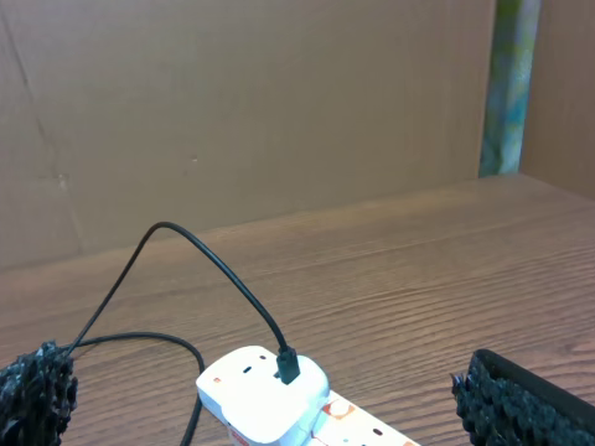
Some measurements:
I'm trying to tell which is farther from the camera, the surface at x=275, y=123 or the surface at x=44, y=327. the surface at x=275, y=123
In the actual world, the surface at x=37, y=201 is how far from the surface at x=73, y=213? 2.0 inches
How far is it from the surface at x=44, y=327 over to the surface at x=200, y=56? 15.3 inches
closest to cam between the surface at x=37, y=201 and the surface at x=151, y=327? the surface at x=151, y=327
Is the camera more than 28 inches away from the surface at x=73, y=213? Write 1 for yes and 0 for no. 0
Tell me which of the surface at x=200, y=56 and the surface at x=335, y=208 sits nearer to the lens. the surface at x=200, y=56
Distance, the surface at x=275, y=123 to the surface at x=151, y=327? 12.9 inches
